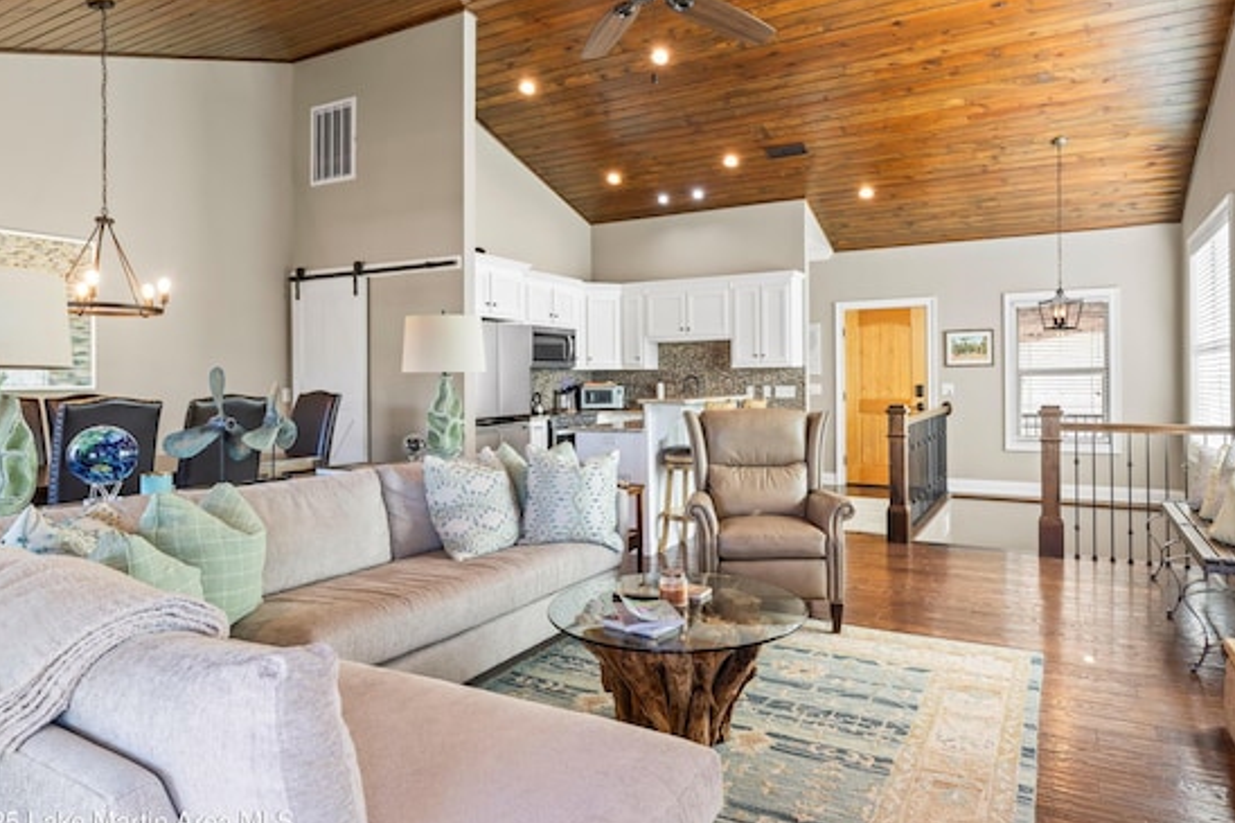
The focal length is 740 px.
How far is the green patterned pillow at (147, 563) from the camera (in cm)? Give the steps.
Opposite edges: (97, 539), (203, 589)
Physical span: about 28.2 cm
Span in pixels = sqrt((203 - 97)^2 + (589 - 539)^2) = 117 px
Depth = focal length * physical span / span in pixels = 740 * 28.2 / 117 = 178.4 cm
